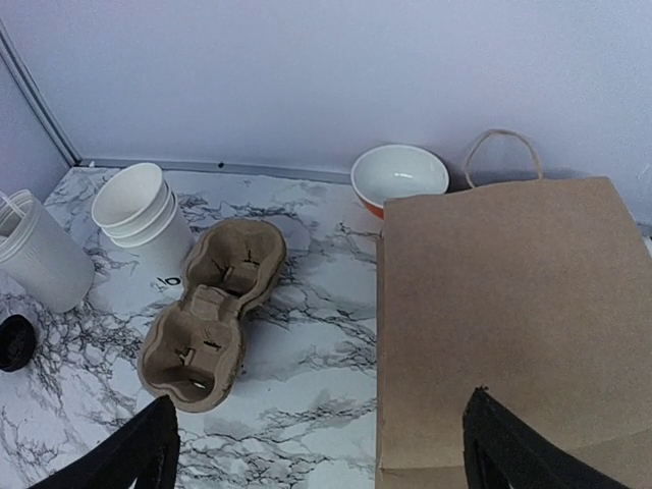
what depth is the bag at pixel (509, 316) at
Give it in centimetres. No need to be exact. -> 23 centimetres
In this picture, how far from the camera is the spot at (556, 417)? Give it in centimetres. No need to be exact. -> 17 centimetres
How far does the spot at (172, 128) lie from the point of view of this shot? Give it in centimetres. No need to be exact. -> 55 centimetres
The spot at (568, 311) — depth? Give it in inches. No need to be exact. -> 8 inches
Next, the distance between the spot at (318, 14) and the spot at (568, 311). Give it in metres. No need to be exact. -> 0.38 metres
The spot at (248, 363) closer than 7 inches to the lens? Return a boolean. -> False
